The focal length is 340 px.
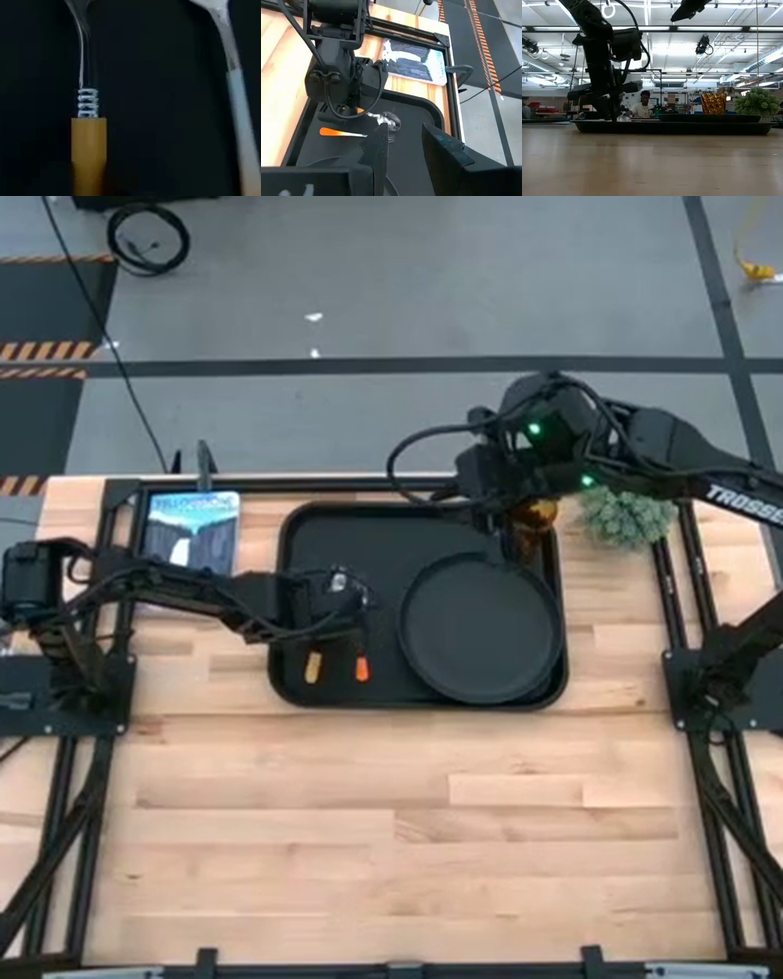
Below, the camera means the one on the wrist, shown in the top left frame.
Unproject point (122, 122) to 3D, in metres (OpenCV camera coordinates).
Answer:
(-0.003, 0.008, 0.117)

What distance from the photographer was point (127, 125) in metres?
0.118

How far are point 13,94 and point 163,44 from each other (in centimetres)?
5.4

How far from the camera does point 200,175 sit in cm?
12.5

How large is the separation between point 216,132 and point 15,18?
79 millimetres

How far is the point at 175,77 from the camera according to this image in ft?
0.405

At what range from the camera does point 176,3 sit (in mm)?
125

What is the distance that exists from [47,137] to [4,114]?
16 millimetres

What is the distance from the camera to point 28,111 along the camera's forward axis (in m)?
0.107

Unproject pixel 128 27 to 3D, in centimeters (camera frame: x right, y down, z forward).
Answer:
(-0.1, -2.4, 11.9)

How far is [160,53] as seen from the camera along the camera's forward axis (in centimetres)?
12.2

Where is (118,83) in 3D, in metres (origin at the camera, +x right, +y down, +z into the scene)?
(-0.005, -0.005, 0.117)

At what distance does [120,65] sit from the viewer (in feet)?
0.386

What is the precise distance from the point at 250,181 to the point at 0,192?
0.283ft

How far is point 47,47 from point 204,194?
0.075 meters

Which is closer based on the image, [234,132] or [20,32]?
[20,32]

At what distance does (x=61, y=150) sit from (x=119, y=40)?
42 millimetres

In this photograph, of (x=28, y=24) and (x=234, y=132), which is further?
(x=234, y=132)

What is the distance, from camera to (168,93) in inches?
4.83

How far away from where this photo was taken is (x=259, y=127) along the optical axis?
0.134m
